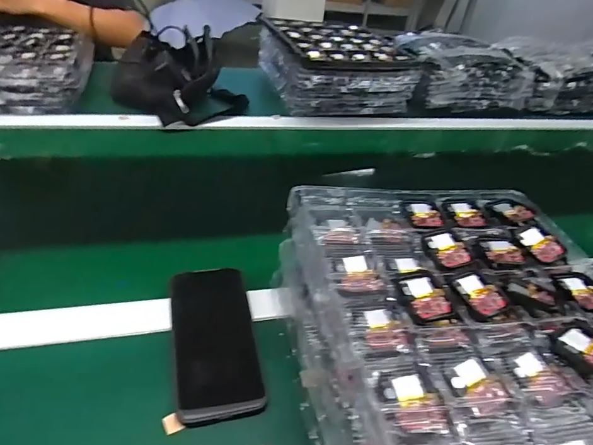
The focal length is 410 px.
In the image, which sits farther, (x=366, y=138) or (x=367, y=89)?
(x=366, y=138)

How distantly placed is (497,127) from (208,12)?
2.180 m

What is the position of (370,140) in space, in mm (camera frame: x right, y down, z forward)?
(171, -189, 949)

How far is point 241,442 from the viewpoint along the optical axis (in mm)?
338

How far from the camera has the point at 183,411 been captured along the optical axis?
0.341m

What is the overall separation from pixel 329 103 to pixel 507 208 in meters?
0.487

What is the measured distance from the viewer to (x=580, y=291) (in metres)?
0.354

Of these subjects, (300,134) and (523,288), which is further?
(300,134)

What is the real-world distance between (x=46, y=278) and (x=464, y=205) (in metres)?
0.487

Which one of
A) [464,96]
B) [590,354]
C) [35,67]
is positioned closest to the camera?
[590,354]

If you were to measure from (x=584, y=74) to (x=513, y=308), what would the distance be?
0.941m

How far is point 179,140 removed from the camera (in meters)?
0.851

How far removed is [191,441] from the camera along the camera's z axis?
13.14 inches

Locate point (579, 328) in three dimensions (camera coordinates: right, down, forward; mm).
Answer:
(214, 80, 311)

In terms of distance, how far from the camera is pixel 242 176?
0.917m

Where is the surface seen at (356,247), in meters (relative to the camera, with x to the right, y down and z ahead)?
(0.053, 0.022, 0.367)

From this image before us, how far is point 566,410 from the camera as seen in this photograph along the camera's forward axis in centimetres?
26.7

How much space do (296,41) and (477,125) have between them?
489 mm

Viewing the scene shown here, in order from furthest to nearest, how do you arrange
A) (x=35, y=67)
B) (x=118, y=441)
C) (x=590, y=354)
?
1. (x=35, y=67)
2. (x=118, y=441)
3. (x=590, y=354)

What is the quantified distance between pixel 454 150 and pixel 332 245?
784mm

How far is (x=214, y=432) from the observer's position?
34.2 cm

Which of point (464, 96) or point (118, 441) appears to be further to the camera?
point (464, 96)

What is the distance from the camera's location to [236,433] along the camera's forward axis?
344 mm
